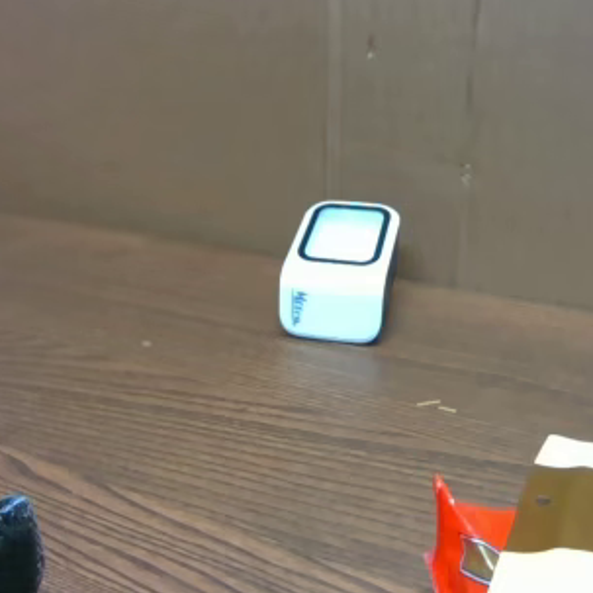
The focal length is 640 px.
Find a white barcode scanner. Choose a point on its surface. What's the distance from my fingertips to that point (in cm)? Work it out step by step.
Where the fingertips would meet: pixel (343, 533), depth: about 9.5 cm
White barcode scanner: pixel (339, 263), depth: about 53.6 cm
Forward = object depth - fingertip depth = 53.6 - 9.5 = 44.1 cm
Right of the fingertips: about -0.4 cm
Down from the fingertips: about -6.6 cm
Total distance = sqrt(forward^2 + right^2 + down^2) = sqrt(44.1^2 + (-0.4)^2 + (-6.6)^2) = 44.6 cm
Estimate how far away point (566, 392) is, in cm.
47.4
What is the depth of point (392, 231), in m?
0.563
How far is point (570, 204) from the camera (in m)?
0.577
